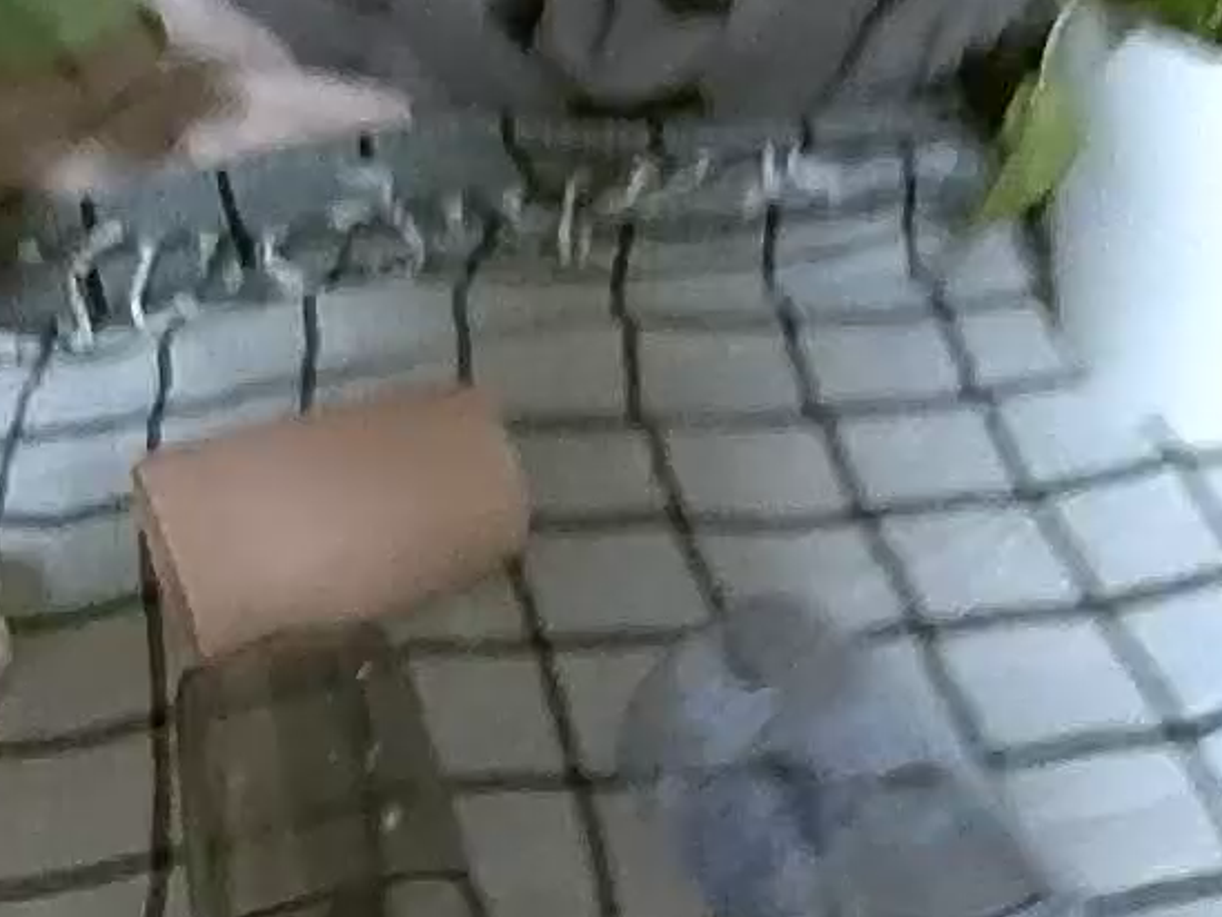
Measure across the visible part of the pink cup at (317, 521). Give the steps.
Actual span ≈ 11.0 cm
Endpoints: (153, 565), (522, 468)
Span in the image = √((522 − 153)² + (565 − 468)²) = 382 px
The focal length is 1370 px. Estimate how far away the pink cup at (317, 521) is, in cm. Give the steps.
Distance = focal length × actual span / span in the image = 1370 × 11.0 / 382 = 39.5 cm
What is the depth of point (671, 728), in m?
0.317
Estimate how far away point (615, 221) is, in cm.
54.8
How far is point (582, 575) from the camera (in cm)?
43.0
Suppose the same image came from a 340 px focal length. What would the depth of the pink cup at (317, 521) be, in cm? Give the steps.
Distance = focal length × actual span / span in the image = 340 × 11.0 / 382 = 9.8 cm
